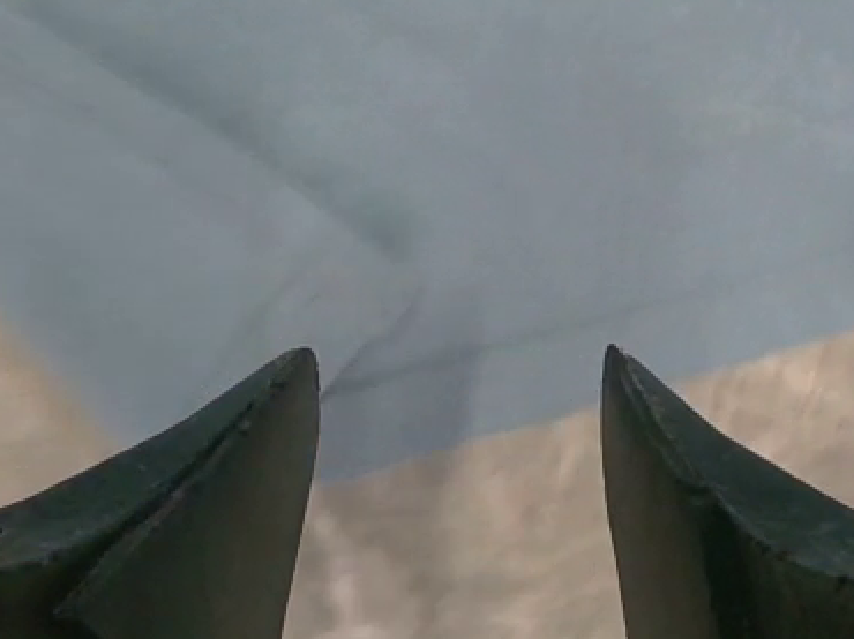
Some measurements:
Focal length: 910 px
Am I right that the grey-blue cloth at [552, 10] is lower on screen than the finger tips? No.
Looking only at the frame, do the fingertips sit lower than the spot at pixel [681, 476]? No.
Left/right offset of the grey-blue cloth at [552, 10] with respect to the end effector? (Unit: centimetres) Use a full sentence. The arm's lateral step to align the jaws with the grey-blue cloth at [552, 10] is 1.8 cm to the right.
